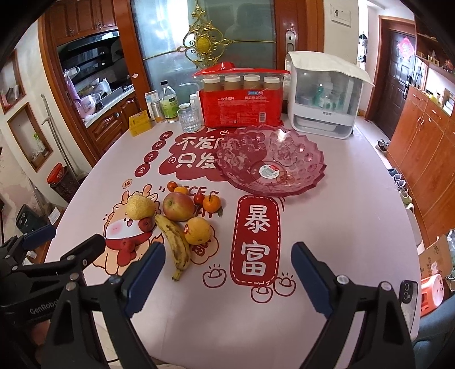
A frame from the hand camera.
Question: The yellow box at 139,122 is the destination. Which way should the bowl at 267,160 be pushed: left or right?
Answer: left

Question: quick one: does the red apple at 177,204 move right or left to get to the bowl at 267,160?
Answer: right

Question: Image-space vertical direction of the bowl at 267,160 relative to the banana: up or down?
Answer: up

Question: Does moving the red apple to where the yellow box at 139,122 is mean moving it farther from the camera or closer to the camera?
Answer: farther

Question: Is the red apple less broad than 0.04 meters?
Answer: No.

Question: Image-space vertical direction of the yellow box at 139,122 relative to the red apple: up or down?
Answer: up

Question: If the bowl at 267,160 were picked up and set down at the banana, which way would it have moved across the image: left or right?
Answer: left

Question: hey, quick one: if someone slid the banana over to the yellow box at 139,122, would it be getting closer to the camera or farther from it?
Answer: farther

